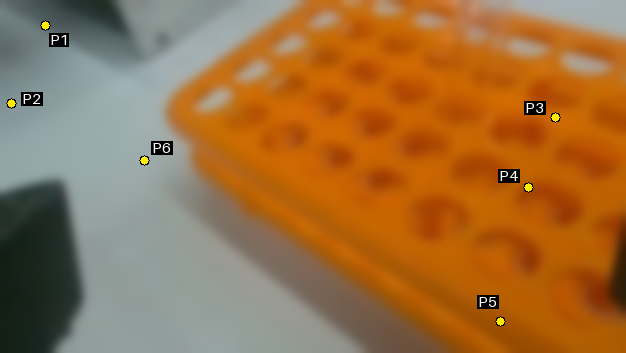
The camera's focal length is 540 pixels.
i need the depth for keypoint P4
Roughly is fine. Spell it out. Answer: sixteen centimetres
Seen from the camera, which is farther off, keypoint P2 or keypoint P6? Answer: keypoint P2
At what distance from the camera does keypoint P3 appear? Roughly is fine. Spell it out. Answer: eighteen centimetres
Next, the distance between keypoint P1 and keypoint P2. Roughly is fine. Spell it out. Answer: ten centimetres
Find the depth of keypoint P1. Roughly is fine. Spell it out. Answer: forty-two centimetres
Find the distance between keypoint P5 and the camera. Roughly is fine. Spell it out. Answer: fourteen centimetres
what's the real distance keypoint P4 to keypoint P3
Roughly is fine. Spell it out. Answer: three centimetres
